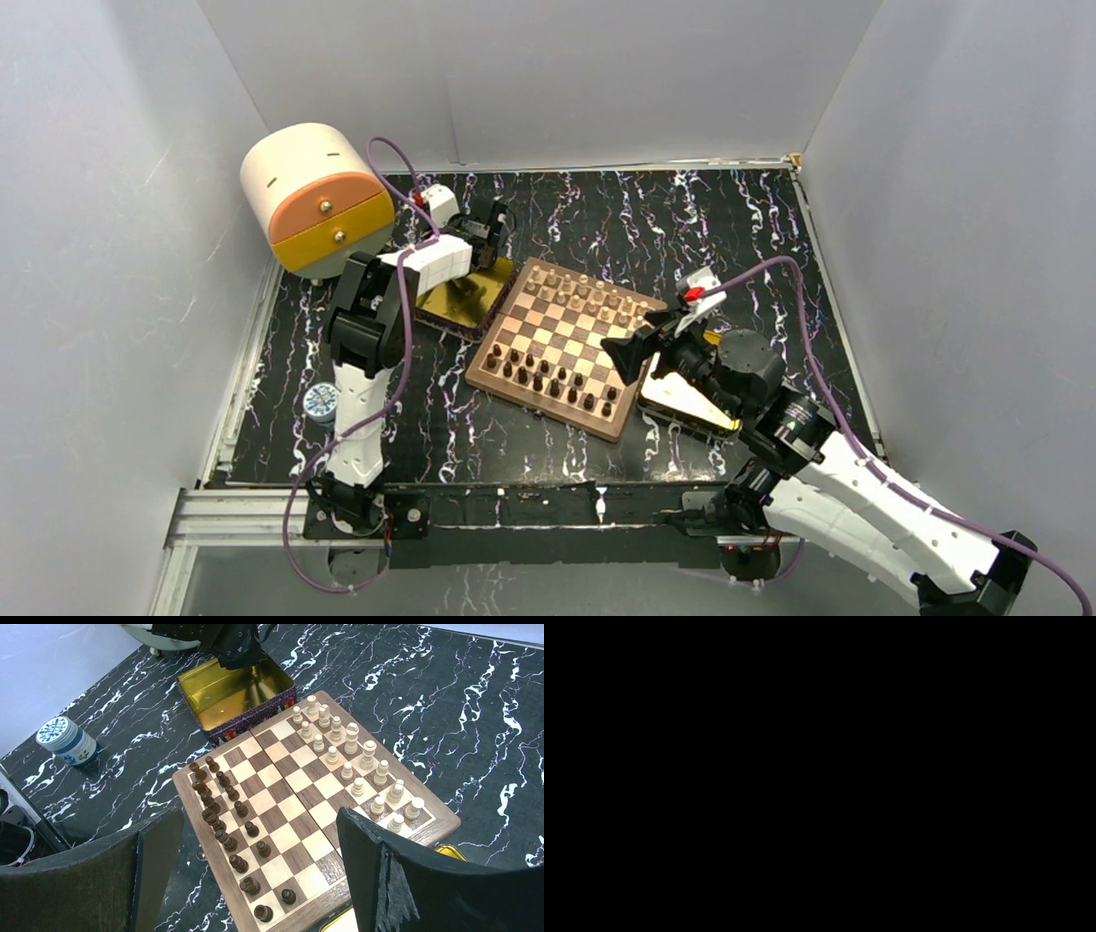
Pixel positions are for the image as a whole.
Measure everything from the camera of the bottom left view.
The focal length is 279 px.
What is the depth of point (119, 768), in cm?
50.1
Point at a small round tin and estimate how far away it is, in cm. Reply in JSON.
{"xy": [66, 741], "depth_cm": 48.1}
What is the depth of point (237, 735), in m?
0.450
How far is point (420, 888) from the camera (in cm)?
6.7
